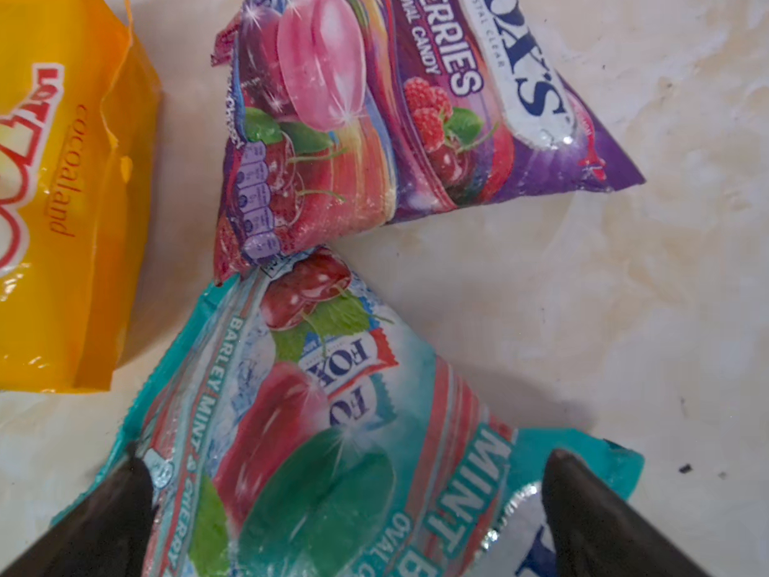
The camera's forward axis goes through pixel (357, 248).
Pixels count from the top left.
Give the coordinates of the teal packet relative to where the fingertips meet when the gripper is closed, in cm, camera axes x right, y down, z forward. (0.1, 1.2, 2.0)
